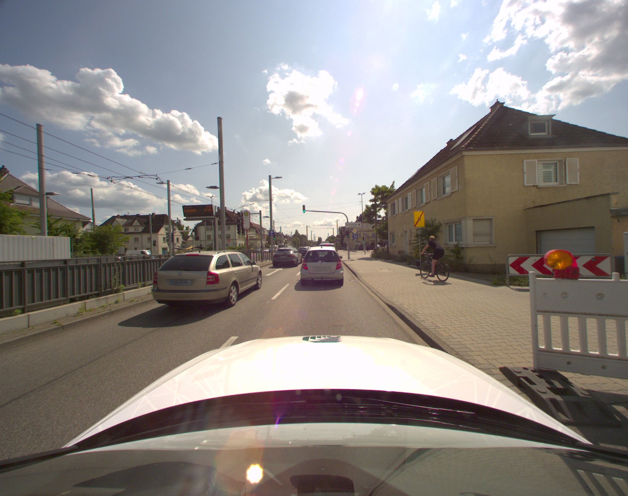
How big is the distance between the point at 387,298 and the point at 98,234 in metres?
41.4

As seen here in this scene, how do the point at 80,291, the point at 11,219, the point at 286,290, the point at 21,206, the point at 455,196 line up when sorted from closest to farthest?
1. the point at 80,291
2. the point at 286,290
3. the point at 455,196
4. the point at 11,219
5. the point at 21,206

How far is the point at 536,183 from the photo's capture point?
39.4 ft

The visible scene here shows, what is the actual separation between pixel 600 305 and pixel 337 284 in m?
7.40

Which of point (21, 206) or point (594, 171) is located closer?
point (594, 171)

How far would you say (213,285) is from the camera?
5.26 meters

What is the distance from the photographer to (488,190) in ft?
39.6

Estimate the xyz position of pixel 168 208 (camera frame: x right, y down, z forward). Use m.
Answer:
(-15.83, -3.96, 24.76)

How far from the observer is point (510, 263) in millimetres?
7107

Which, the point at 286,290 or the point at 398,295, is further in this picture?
the point at 286,290

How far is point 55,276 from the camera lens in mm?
4848

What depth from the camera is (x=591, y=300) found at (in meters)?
2.36

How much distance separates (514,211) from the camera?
12046 millimetres

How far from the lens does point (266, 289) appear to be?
8564 millimetres

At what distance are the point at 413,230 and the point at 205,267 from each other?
16844 mm

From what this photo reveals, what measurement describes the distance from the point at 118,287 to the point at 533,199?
58.2 feet

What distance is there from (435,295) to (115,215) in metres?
94.9

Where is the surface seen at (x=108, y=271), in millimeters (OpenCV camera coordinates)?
(-5409, 627, 6055)

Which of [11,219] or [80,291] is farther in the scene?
[11,219]

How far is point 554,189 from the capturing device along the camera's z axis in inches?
477

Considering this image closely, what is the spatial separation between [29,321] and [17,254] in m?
1.22

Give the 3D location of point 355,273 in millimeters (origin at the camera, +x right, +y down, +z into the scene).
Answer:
(1997, 1393, 12549)

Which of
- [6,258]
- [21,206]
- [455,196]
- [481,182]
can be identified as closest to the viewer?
[6,258]
